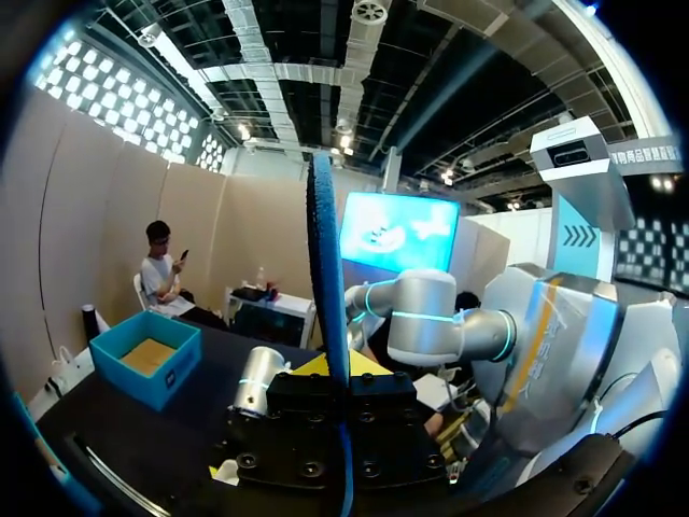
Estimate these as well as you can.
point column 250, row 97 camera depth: 15.4 feet
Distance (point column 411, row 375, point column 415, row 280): 3.9 feet
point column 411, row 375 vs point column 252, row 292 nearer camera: Point column 411, row 375
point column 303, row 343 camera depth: 6.2 feet
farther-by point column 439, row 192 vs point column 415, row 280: 23.5 feet
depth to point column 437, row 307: 1.2 feet
